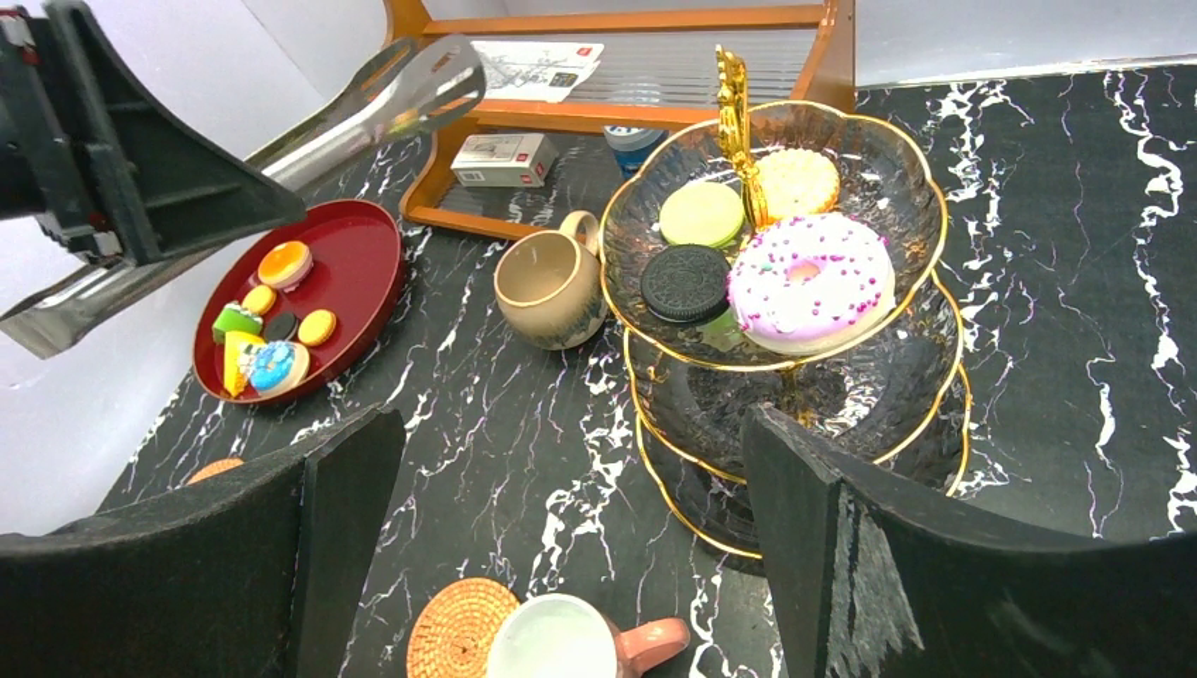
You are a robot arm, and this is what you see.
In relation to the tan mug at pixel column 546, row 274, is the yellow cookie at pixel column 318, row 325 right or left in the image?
left
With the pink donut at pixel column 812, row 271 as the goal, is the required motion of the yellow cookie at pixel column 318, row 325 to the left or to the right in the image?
right
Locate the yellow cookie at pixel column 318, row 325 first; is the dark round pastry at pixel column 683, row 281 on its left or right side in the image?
right
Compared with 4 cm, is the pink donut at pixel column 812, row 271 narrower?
no
